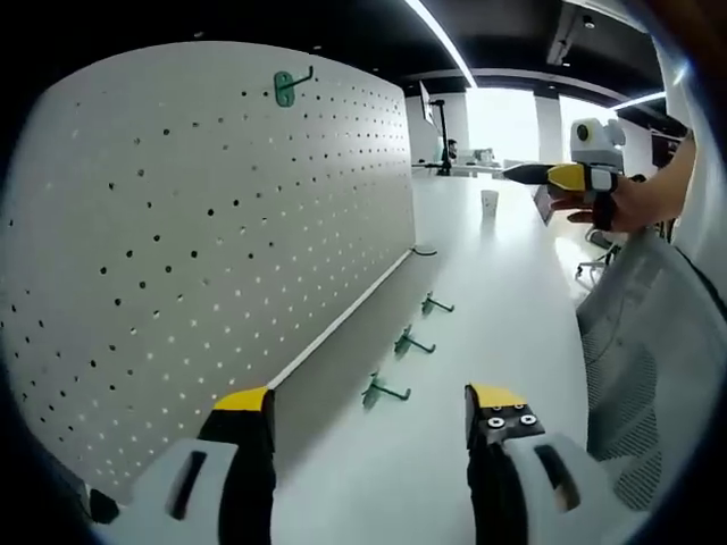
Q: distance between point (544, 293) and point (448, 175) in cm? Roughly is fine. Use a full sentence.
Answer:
The direct distance between point (544, 293) and point (448, 175) works out to 200 cm.
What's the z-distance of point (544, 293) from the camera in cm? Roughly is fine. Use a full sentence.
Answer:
The distance between the lens and point (544, 293) is 34 cm.
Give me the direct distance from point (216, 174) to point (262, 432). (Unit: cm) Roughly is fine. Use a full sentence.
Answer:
The real-world distance between point (216, 174) and point (262, 432) is approximately 19 cm.
